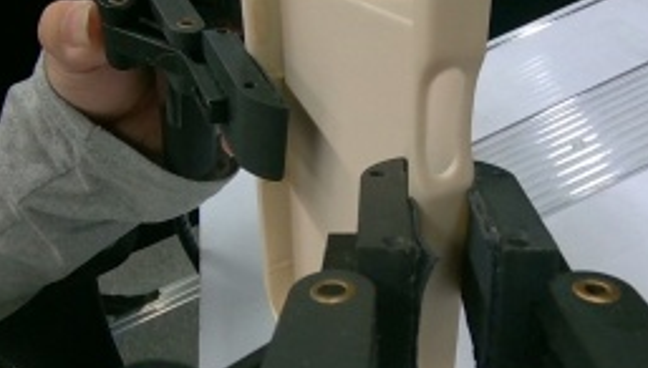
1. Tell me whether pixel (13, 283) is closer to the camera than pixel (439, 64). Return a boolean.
false
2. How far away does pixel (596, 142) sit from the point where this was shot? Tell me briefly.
34.8 centimetres.
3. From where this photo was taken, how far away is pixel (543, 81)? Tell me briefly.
Looks like 43.2 centimetres.
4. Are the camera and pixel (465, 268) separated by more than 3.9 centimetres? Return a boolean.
true
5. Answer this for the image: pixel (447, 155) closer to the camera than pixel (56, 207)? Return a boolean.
true
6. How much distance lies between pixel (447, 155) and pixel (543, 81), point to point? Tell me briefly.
39.5 centimetres or so.
